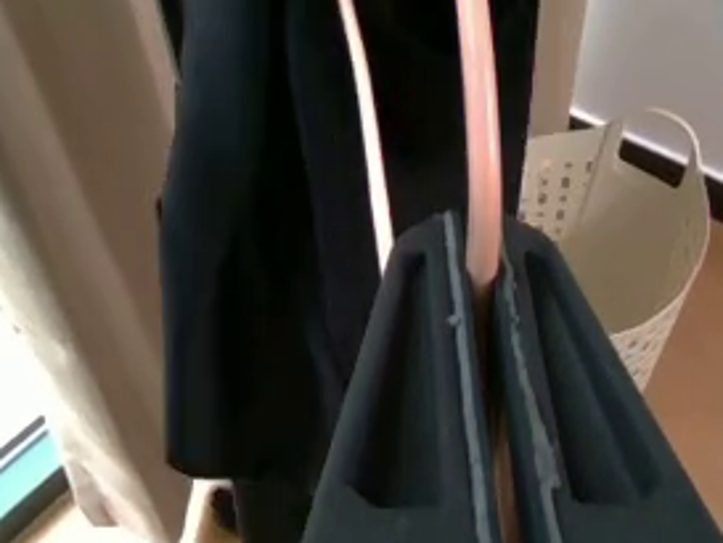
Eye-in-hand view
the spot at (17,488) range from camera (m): 1.26
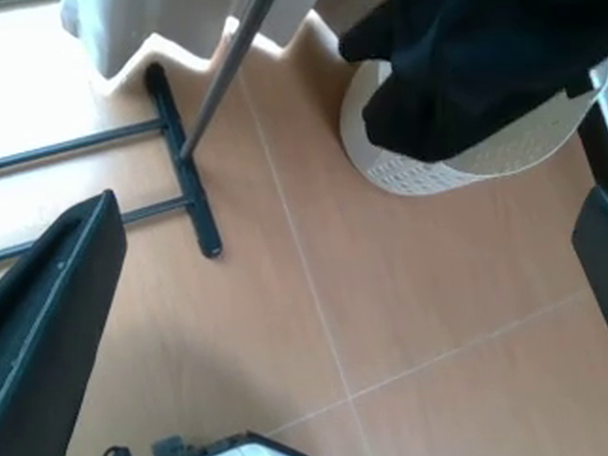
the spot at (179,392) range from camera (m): 1.14
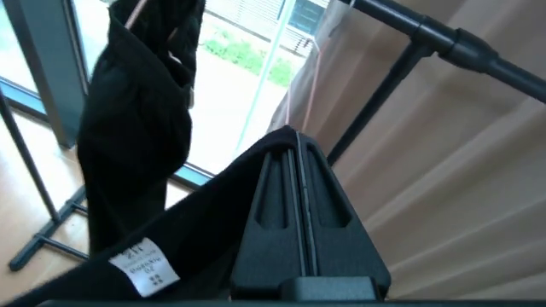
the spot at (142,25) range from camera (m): 0.37
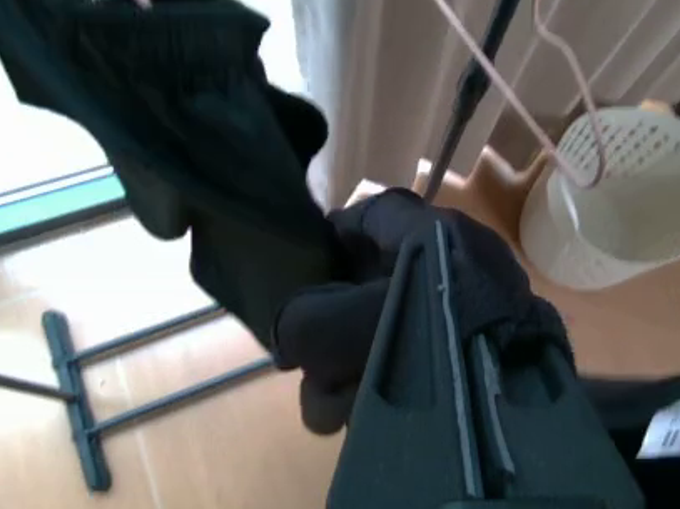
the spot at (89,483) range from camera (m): 1.15
